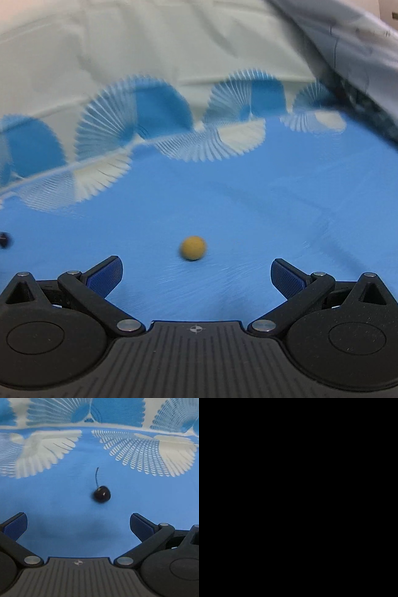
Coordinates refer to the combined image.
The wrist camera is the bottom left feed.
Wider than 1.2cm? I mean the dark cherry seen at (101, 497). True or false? true
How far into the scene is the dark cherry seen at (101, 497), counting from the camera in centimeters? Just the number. 23.8
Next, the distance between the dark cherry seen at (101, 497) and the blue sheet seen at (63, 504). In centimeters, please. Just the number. 6.1
